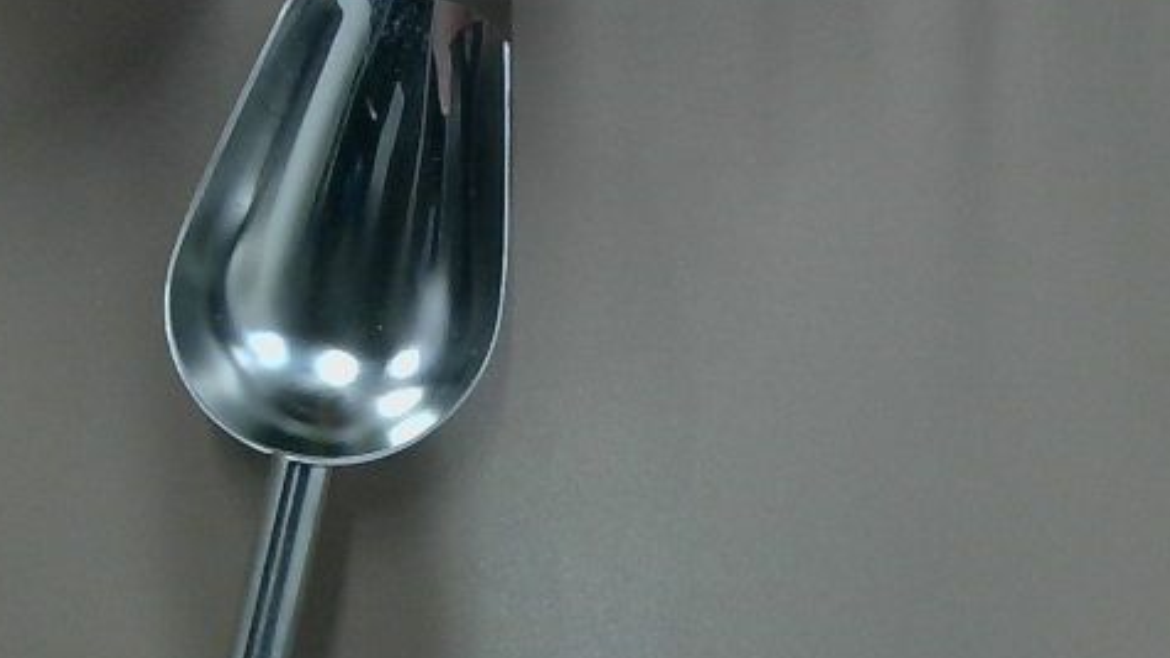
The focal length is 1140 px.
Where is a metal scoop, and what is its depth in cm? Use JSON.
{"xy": [343, 264], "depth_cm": 33.5}
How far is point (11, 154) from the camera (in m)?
0.37
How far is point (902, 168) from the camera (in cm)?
36.7
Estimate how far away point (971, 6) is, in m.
0.36
